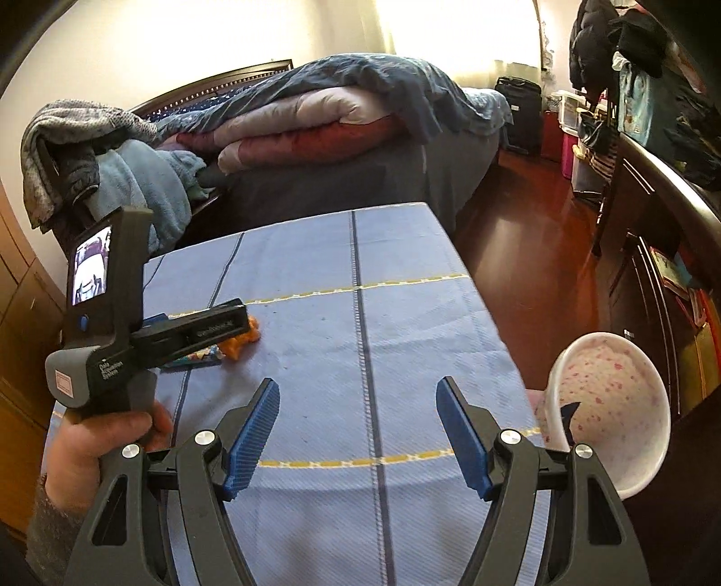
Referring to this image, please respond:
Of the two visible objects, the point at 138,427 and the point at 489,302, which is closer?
the point at 138,427

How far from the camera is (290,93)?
463 millimetres

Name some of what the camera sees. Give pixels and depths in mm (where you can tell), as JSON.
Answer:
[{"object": "dark wooden cabinet", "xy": [667, 235]}, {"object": "cloth", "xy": [406, 325], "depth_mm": 223}]

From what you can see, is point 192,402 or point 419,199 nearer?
point 192,402

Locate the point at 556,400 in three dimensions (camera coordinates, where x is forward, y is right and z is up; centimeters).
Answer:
(22.3, 21.1, -9.6)

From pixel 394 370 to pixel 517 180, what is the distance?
1.964m

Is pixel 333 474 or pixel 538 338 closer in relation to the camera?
pixel 333 474

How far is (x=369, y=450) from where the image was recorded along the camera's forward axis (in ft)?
0.524

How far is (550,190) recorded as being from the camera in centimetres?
141.6

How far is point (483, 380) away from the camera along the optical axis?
180mm

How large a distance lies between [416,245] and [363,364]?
0.158 m

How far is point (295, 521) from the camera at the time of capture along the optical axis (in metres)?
0.131

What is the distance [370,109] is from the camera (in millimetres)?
400

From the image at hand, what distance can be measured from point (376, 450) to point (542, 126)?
108.54 inches

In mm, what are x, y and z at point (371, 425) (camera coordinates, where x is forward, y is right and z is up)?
(171, 10, -76)

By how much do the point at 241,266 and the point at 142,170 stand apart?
0.571 m

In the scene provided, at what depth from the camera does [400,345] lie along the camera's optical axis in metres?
0.211

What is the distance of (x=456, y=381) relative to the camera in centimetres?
18.3
